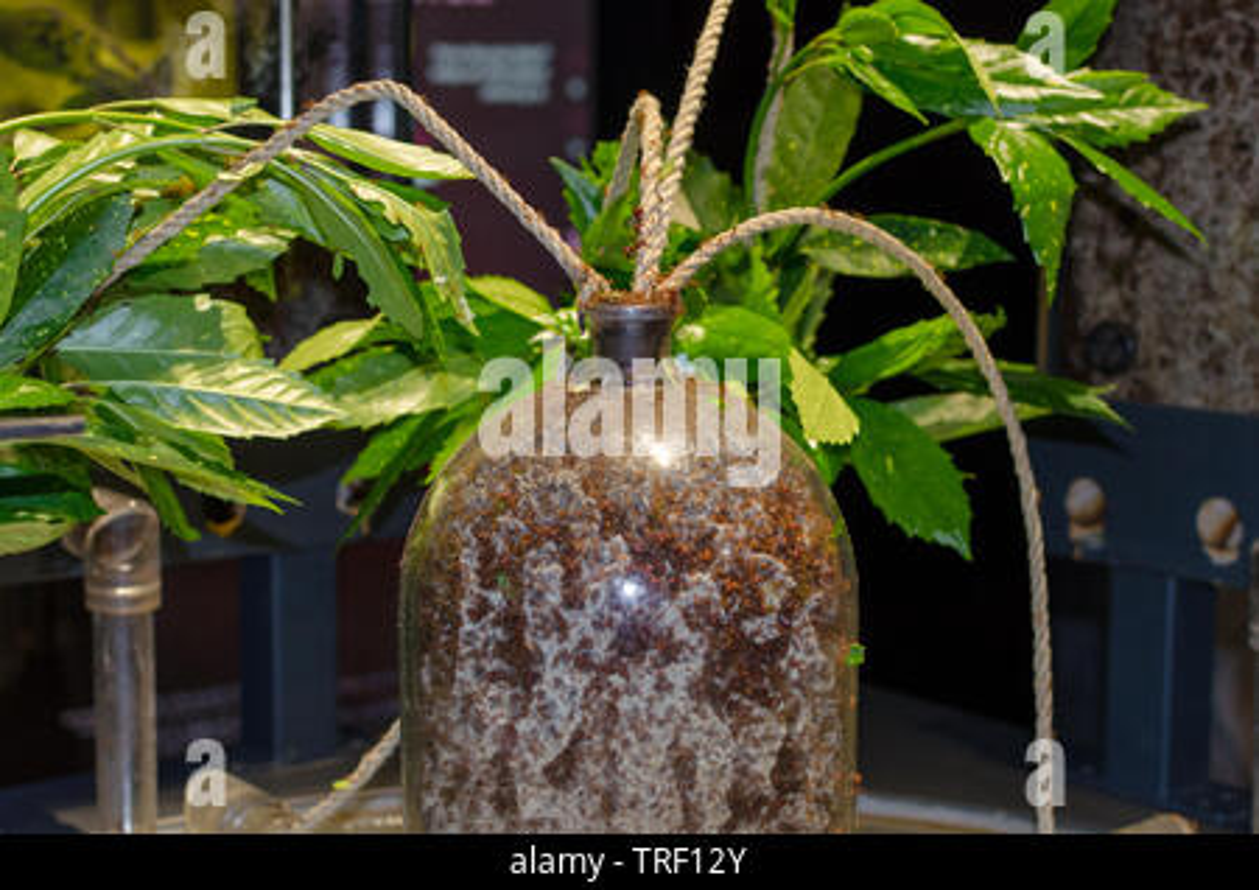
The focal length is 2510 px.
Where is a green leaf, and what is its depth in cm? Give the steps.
Position in the image: (194, 368)
Opposite edges: (79, 328), (337, 415)
Apparent size = √((337 - 79)² + (415 - 328)²) = 272 px
Actual size ≈ 14.7 cm
Depth = focal length · actual size / apparent size = 2510 · 14.7 / 272 = 135.7 cm
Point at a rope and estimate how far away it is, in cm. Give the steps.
Position in the image: (997, 393)
Opposite edges: (812, 208), (1053, 829)
Apparent size = √((1053 - 812)² + (829 - 208)²) = 666 px
Actual size ≈ 35.8 cm
Depth = focal length · actual size / apparent size = 2510 · 35.8 / 666 = 134.9 cm
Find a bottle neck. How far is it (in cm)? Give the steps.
Position in the image: (630, 334)
Opposite edges: (591, 334), (672, 328)
Apparent size = √((672 - 591)² + (334 - 328)²) = 81 px
Actual size ≈ 4.0 cm
Depth = focal length · actual size / apparent size = 2510 · 4.0 / 81 = 124.0 cm
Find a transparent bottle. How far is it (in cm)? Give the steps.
Position in the image: (630, 614)
Opposite edges: (614, 827), (647, 312)
Apparent size = √((647 - 614)² + (827 - 312)²) = 516 px
Actual size ≈ 25.0 cm
Depth = focal length · actual size / apparent size = 2510 · 25.0 / 516 = 121.6 cm
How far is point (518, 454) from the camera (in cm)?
124.6
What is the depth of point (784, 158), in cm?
174.6
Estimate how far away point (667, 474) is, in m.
1.219
